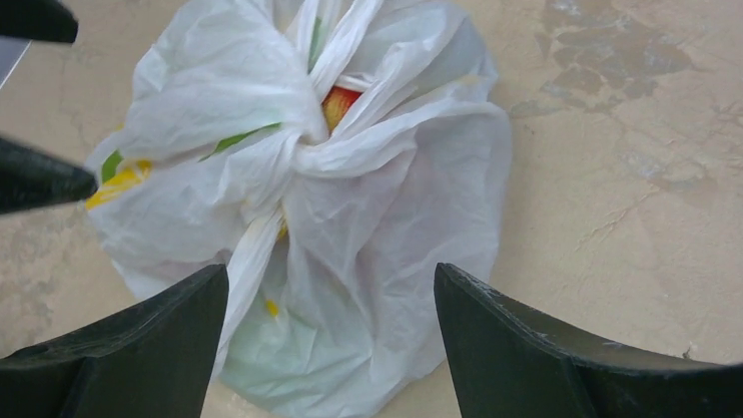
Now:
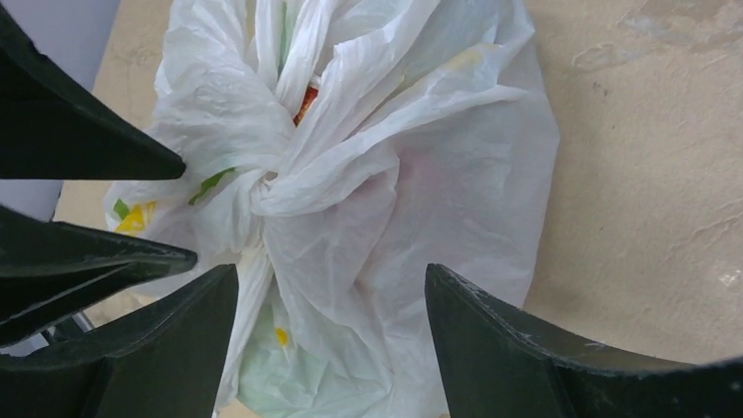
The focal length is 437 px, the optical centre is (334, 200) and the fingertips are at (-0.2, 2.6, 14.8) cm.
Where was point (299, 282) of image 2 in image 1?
[321, 242]
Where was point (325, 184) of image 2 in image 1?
[376, 149]
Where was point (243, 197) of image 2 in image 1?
[289, 149]
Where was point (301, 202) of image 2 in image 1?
[352, 163]
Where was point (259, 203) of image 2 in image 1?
[310, 159]
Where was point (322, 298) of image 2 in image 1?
[338, 258]
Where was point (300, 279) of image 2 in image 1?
[323, 239]
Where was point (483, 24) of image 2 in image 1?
[472, 61]
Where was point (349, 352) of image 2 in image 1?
[338, 320]
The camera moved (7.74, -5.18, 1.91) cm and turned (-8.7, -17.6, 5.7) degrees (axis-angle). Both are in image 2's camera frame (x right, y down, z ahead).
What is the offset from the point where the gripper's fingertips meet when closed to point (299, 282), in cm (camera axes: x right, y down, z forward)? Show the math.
Same point in image 1: (321, 242)
Lens distortion: small
Without the rotation = (321, 242) rotated by (8.7, 17.6, -5.7) degrees = (459, 170)
Shift in x = 459 - 299 = 160 px
Pixels from centre = 459 - 334 = 125 px
Depth = (focal length × move right - pixels from centre × move ahead) / shift = (437 × 7.74 - 125 × 1.91) / 160 = (3382.38 - 238.75) / 160 = 3143.63 / 160 = 19.6 cm
Right of the camera = (x - centre x) × depth / focal length = (299 - 334) × 19.6 / 437 = -1.6 cm
Down from the camera = (y - centre y) × depth / focal length = (282 - 200) × 19.6 / 437 = 3.7 cm
From the fingertips = (right, down, depth) - fingertips = (-1.6, 3.7, 19.6) - (-0.2, 2.6, 14.8) = (-1.4, 1.1, 4.8) cm
Would the fingertips close on that exact spot? no
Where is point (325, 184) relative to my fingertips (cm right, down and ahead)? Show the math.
Same point in image 1: (376, 149)
Lens distortion: small
Without the rotation = (376, 149) rotated by (8.7, 17.6, -5.7) degrees = (514, 61)
Shift in x = 514 - 325 = 189 px
Pixels from centre = 514 - 334 = 180 px
Depth = (focal length × move right - pixels from centre × move ahead) / shift = (437 × 7.74 - 180 × 1.91) / 189 = (3382.38 - 343.8) / 189 = 3038.58 / 189 = 16.1 cm
Right of the camera = (x - centre x) × depth / focal length = (325 - 334) × 16.1 / 437 = -0.3 cm
Down from the camera = (y - centre y) × depth / focal length = (184 - 200) × 16.1 / 437 = -0.6 cm
From the fingertips = (right, down, depth) - fingertips = (-0.3, -0.6, 16.1) - (-0.2, 2.6, 14.8) = (-0.1, -3.2, 1.3) cm
Would the fingertips close on that exact spot? no
